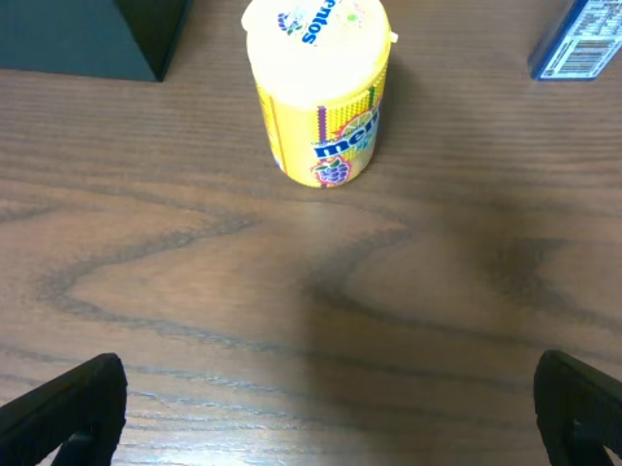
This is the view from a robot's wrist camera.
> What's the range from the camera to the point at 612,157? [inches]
approx. 9.0 in
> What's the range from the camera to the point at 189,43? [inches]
approx. 10.9 in
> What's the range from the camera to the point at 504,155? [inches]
approx. 9.2 in
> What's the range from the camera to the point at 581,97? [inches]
approx. 9.6 in
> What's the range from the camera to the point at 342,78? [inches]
approx. 6.0 in
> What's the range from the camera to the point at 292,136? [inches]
approx. 7.3 in
